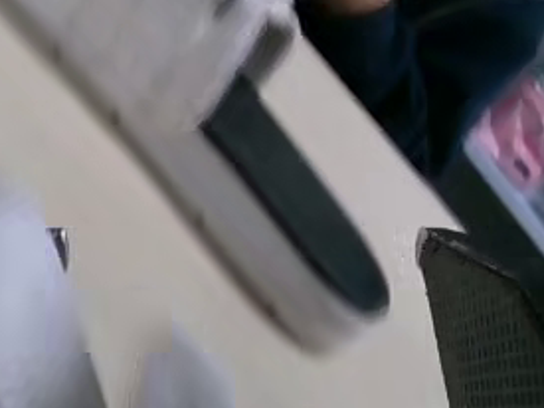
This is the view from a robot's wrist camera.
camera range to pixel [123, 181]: 11.1 inches
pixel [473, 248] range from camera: 3.6 inches
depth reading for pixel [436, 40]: 34.6 inches
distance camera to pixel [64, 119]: 10.8 inches
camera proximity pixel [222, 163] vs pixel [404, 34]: pixel [222, 163]
